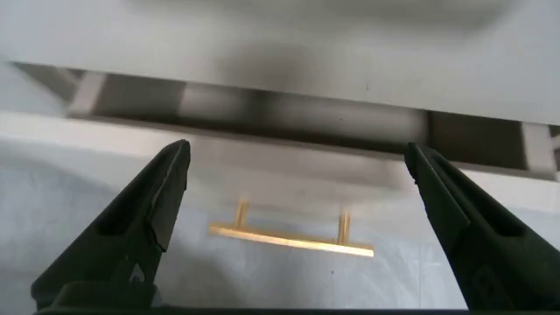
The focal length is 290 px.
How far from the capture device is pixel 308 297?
61.2cm

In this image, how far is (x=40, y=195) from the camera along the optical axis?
72.0cm

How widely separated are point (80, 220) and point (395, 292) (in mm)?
752

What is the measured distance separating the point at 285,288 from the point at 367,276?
0.581ft

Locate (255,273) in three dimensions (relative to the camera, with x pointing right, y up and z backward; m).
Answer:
(-0.053, -0.256, -0.635)

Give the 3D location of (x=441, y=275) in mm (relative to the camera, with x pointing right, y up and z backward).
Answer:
(346, -250, -609)

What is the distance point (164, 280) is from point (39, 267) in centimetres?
31.5

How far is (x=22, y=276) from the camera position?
67.3 cm

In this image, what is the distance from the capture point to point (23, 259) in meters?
0.684

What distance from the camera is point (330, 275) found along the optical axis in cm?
62.3

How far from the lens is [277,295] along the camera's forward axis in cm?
61.9

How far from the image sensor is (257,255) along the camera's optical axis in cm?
64.6

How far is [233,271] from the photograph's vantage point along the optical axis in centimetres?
64.0

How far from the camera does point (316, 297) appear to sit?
610mm

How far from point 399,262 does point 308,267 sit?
19.7 centimetres

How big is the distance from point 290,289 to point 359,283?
5.86 inches

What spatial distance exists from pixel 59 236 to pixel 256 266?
489 mm

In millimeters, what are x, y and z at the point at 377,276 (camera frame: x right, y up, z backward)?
(212, -256, -616)
